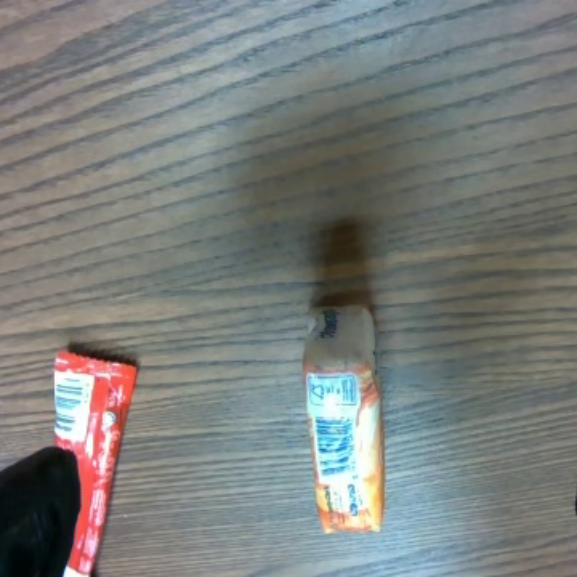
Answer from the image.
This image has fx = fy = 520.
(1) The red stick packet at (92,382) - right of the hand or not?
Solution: Nope.
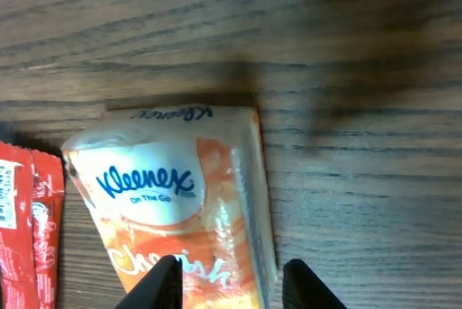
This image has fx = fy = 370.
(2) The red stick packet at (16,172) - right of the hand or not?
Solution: Nope.
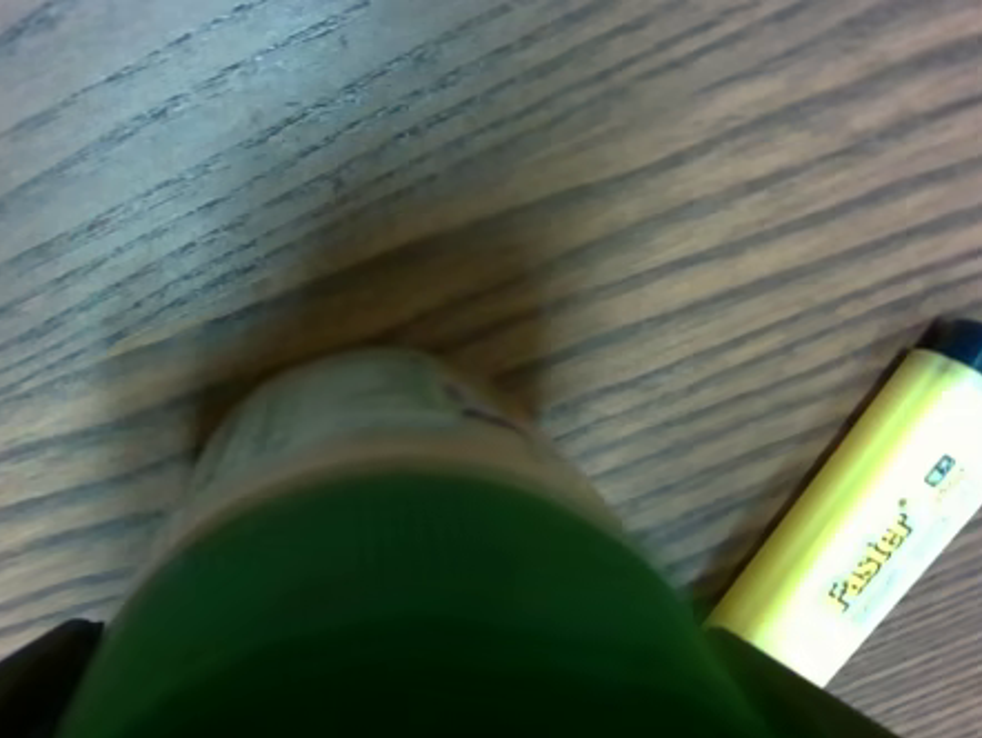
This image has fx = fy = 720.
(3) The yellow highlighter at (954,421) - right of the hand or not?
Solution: Yep.
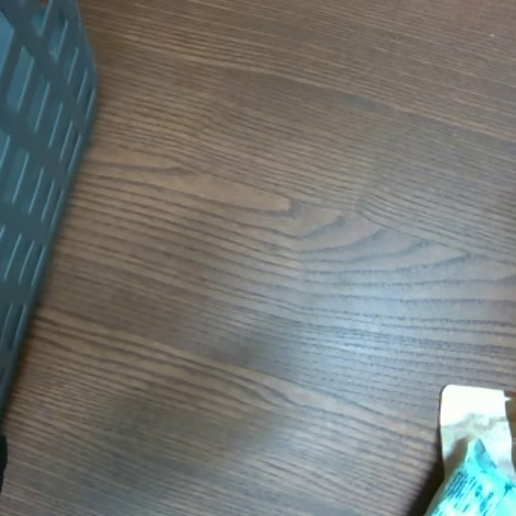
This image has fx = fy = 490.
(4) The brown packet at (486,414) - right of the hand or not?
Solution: Yep.
